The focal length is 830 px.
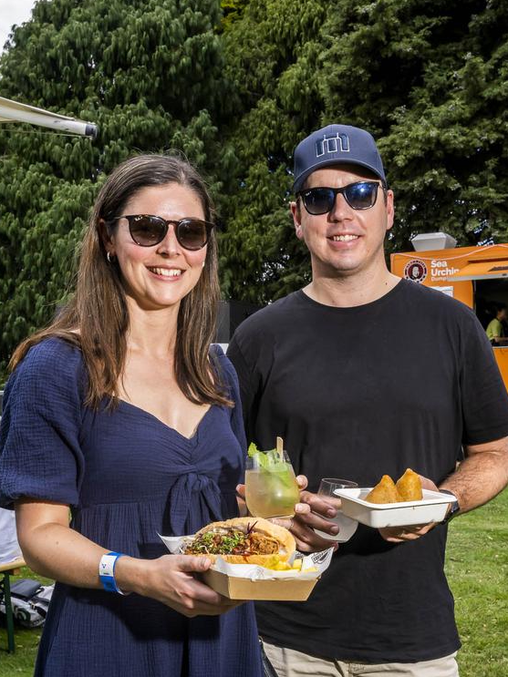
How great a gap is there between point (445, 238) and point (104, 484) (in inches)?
522

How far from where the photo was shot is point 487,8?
17.7 meters

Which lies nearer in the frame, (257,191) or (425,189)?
(425,189)

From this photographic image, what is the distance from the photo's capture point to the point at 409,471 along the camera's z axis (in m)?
2.05

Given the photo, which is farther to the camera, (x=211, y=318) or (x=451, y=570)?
(x=451, y=570)

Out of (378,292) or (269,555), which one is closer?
(269,555)

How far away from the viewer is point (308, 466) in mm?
2318

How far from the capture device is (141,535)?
170cm

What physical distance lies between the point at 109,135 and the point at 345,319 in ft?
64.4

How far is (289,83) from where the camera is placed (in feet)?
69.5

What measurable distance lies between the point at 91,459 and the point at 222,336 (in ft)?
51.8

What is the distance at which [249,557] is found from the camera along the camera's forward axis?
1.54 metres

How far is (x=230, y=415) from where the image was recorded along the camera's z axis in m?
2.04

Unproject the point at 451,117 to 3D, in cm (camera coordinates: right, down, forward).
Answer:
(403, -450, 1724)

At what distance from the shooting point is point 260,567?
149 centimetres

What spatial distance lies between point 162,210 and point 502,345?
12.0m

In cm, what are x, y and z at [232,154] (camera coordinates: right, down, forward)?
(-56, -469, 2151)

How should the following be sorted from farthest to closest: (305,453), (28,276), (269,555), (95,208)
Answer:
(28,276)
(305,453)
(95,208)
(269,555)

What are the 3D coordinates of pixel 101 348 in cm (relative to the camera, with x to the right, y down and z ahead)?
(-33, 2, 178)

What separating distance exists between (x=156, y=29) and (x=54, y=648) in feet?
71.2

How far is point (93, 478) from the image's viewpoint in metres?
1.70

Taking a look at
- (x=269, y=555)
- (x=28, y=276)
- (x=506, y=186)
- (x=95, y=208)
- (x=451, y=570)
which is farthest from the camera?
(x=28, y=276)

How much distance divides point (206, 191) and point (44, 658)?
1134 mm
